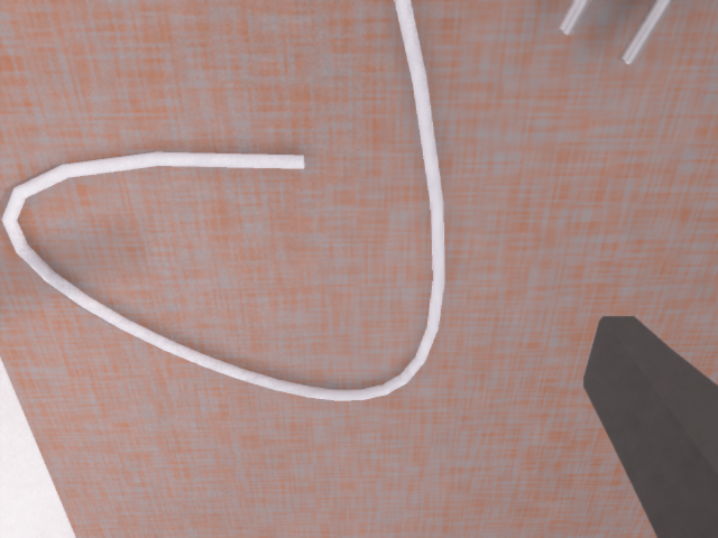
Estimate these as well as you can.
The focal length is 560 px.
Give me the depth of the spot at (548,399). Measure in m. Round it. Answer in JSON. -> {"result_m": 0.22}
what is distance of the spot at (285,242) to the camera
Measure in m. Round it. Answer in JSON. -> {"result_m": 0.18}
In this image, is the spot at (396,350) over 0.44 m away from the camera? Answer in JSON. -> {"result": false}
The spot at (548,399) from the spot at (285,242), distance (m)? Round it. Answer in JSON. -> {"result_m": 0.12}
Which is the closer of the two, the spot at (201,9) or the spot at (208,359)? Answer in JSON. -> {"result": "spot at (201,9)"}
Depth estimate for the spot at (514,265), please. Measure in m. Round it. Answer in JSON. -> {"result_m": 0.19}
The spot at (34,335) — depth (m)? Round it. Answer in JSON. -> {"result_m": 0.20}
